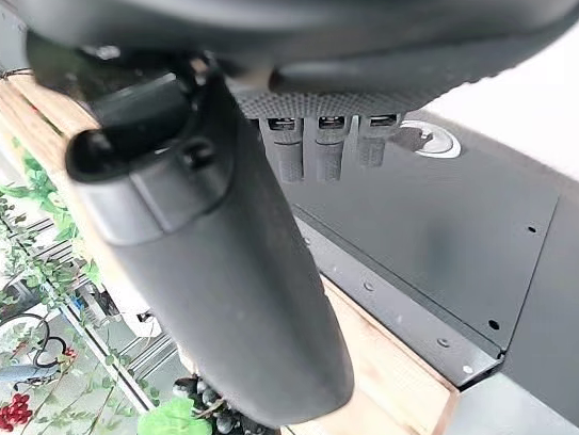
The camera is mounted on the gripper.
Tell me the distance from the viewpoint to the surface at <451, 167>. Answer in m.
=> 0.544 m
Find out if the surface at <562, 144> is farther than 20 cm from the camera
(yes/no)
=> yes
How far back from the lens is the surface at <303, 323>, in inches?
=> 3.0 in
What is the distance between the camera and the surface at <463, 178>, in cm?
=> 52.8 cm
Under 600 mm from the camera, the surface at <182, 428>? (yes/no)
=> yes
